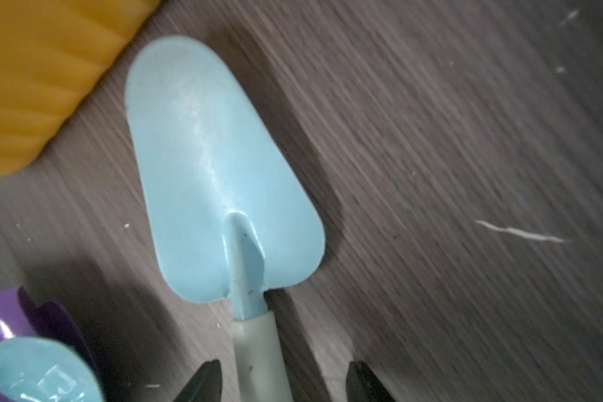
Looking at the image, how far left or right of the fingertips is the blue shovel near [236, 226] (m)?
0.020 meters left

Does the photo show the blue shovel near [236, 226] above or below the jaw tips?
above

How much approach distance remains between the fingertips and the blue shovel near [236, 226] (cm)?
2.3 centimeters

